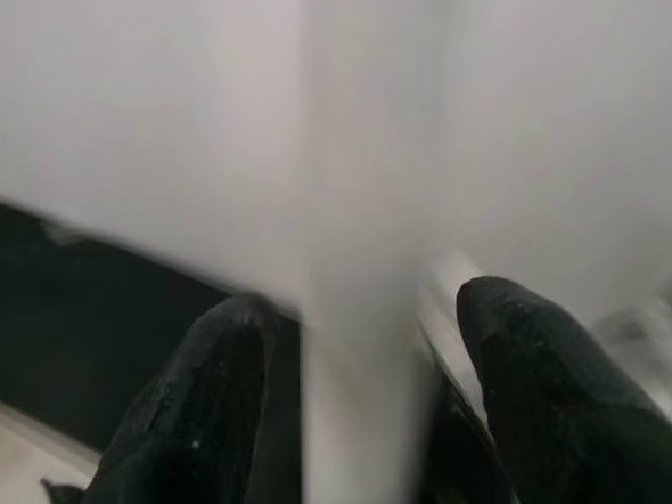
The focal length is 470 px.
depth to pixel (576, 340) (cm): 6.9
pixel (555, 413) range from camera (cm): 6.2
measured distance pixel (228, 347) to pixel (209, 396) (cm): 1.1
pixel (213, 368) distance to camera (cm): 6.9
